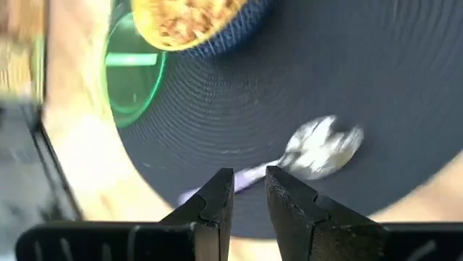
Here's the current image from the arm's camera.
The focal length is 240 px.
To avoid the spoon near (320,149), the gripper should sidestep left.
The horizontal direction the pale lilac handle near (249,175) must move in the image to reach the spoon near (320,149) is right.
